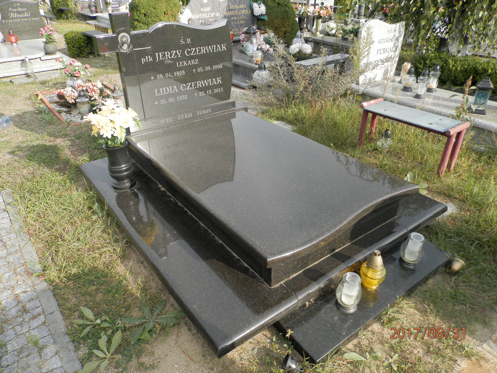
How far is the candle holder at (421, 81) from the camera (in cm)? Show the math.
Endpoints: (426, 68), (419, 99)
Actual size ≈ 30.3 cm
Size in pixels = √((426 − 419)² + (99 − 68)²) = 32 px
Focal length ≈ 360 px
Distance from the camera = focal length × actual size ÷ size in pixels = 360 × 30.3 ÷ 32 = 340.9 cm
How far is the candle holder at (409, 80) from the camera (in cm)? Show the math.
Endpoints: (413, 67), (402, 91)
Actual size ≈ 26.6 cm
Size in pixels = √((413 − 402)² + (91 − 67)²) = 26 px
Distance from the camera = focal length × actual size ÷ size in pixels = 360 × 26.6 ÷ 26 = 368.3 cm
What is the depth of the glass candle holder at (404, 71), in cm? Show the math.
Endpoints: (410, 62), (398, 82)
Actual size ≈ 29.6 cm
Size in pixels = √((410 − 398)² + (82 − 62)²) = 23 px
Distance from the camera = focal length × actual size ÷ size in pixels = 360 × 29.6 ÷ 23 = 463.3 cm
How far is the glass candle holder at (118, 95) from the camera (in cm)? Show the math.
Endpoints: (116, 84), (120, 106)
Actual size ≈ 28.1 cm
Size in pixels = √((120 − 116)² + (106 − 84)²) = 22 px
Distance from the camera = focal length × actual size ÷ size in pixels = 360 × 28.1 ÷ 22 = 459.8 cm
